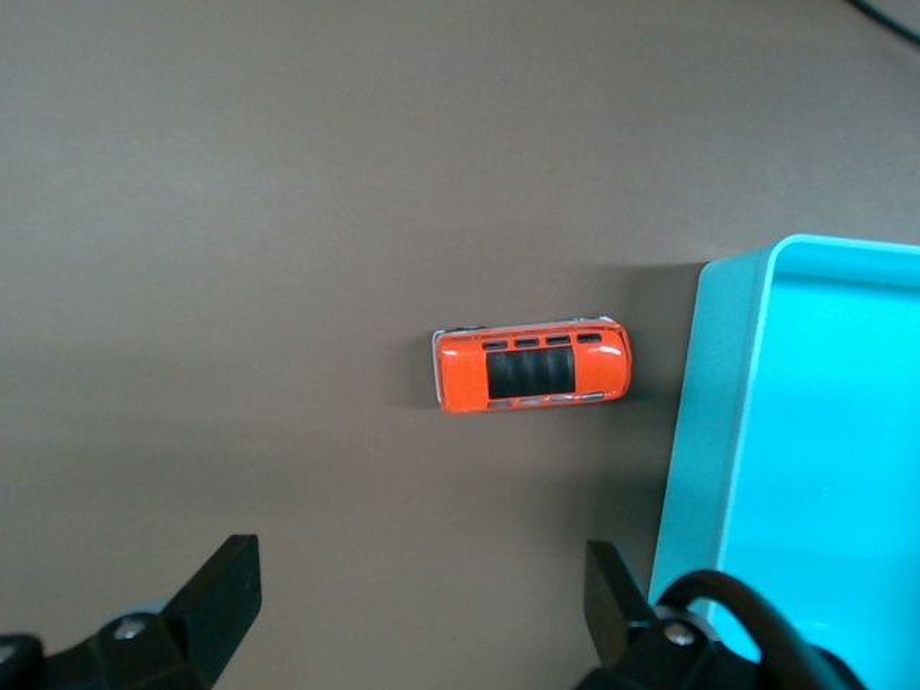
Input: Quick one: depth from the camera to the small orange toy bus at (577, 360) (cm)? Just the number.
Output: 32.0
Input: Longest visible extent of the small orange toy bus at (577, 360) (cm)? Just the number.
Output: 11.5
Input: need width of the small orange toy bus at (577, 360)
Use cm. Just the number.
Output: 4.8
